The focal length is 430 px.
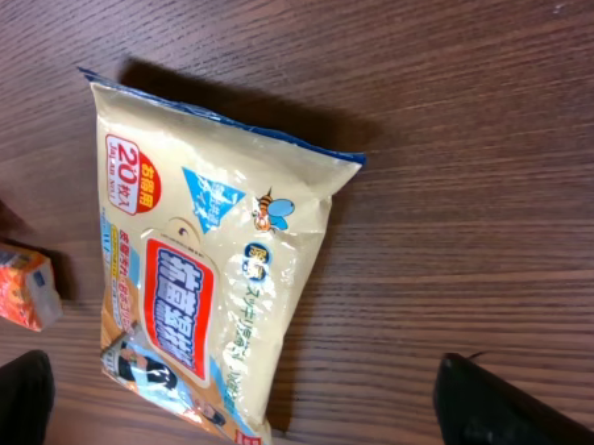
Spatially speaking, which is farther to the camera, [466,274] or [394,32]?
[466,274]

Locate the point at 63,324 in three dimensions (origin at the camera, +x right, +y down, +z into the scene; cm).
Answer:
(-18.9, 8.3, 32.6)

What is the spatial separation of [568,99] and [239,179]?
11.8cm

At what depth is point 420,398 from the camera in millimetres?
236

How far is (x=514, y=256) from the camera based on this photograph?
184 millimetres

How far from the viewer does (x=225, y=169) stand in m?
0.17

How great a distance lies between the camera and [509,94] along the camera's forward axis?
158mm

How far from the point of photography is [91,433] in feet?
1.30

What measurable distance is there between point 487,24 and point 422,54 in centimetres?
2.2

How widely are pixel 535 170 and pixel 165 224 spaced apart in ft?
0.51

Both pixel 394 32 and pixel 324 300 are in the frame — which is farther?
pixel 324 300

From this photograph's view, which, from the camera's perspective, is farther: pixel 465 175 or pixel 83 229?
pixel 83 229

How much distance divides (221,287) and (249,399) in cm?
7.0

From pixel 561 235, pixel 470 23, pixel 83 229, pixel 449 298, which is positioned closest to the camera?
pixel 470 23

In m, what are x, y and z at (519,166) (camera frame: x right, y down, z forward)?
(0.081, -0.021, 0.168)

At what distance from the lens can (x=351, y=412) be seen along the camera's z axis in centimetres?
25.8

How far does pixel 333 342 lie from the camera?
23.8 cm

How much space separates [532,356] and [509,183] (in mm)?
83

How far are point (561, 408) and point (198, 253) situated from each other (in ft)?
0.59

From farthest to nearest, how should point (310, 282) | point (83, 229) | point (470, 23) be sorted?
point (83, 229) → point (310, 282) → point (470, 23)

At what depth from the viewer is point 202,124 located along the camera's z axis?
0.579ft

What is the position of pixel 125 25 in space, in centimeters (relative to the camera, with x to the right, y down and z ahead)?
(-8.1, -9.3, 19.1)

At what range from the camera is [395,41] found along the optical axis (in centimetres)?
16.1
